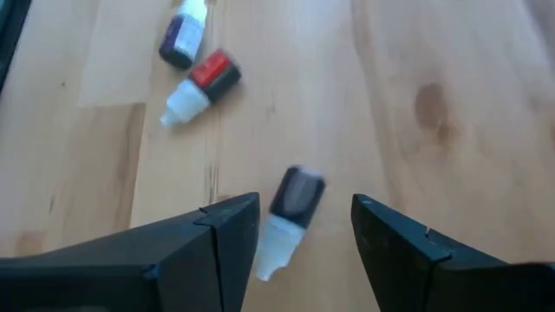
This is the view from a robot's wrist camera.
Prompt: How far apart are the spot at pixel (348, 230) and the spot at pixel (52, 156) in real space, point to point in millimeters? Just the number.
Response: 158

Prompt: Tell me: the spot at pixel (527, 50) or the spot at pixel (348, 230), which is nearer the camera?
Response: spot at pixel (348, 230)

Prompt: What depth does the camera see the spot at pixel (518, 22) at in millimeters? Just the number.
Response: 152

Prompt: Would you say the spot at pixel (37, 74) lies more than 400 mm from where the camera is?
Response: no

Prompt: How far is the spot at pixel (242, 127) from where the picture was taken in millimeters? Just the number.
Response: 145

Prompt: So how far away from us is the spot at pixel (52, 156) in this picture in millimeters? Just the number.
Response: 148

